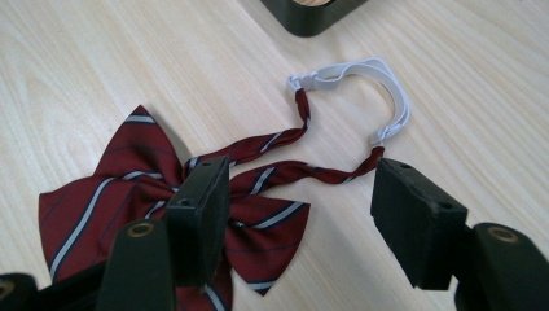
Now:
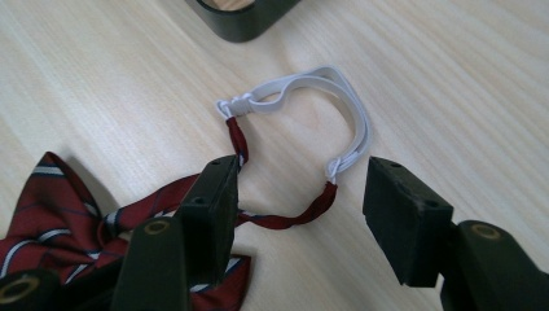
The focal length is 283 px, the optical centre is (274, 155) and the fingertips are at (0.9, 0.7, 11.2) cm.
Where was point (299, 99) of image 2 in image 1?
[351, 83]
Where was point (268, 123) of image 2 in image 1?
[324, 100]
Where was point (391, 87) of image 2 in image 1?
[423, 80]
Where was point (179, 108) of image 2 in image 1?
[251, 82]
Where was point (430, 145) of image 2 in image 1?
[453, 127]
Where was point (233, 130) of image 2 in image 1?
[302, 98]
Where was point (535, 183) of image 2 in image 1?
[535, 163]
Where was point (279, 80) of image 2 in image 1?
[338, 65]
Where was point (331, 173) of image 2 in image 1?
[380, 138]
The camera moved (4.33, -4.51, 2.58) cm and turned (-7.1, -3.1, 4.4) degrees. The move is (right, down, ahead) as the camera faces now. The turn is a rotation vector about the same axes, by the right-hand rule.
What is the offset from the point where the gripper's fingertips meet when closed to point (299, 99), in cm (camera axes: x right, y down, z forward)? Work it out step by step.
In image 1: (351, 83)
Lens distortion: small
Without the rotation = (351, 83) rotated by (7.1, 3.1, -4.4) degrees = (364, 36)
Disparity in x = 364 - 299 = 65 px
Pixels from centre = 364 - 274 = 90 px
Depth = (focal length × move right - pixels from centre × move ahead) / disparity = (283 × 4.33 - 90 × 2.58) / 65 = (1225.39 - 232.2) / 65 = 993.19 / 65 = 15.3 cm
Right of the camera = (x - centre x) × depth / focal length = (299 - 274) × 15.3 / 283 = 1.4 cm
Down from the camera = (y - centre y) × depth / focal length = (99 - 155) × 15.3 / 283 = -3.0 cm
From the fingertips = (right, down, depth) - fingertips = (1.4, -3.0, 15.3) - (0.9, 0.7, 11.2) = (0.5, -3.7, 4.1) cm
Would the fingertips close on that exact spot? no
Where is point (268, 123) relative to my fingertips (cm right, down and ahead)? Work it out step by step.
In image 1: (324, 100)
Lens distortion: small
Without the rotation = (324, 100) rotated by (7.1, 3.1, -4.4) degrees = (336, 57)
Disparity in x = 336 - 268 = 68 px
Pixels from centre = 336 - 274 = 62 px
Depth = (focal length × move right - pixels from centre × move ahead) / disparity = (283 × 4.33 - 62 × 2.58) / 68 = (1225.39 - 159.96) / 68 = 1065.43 / 68 = 15.7 cm
Right of the camera = (x - centre x) × depth / focal length = (268 - 274) × 15.7 / 283 = -0.3 cm
Down from the camera = (y - centre y) × depth / focal length = (123 - 155) × 15.7 / 283 = -1.8 cm
From the fingertips = (right, down, depth) - fingertips = (-0.3, -1.8, 15.7) - (0.9, 0.7, 11.2) = (-1.2, -2.5, 4.5) cm
Would the fingertips close on that exact spot? no
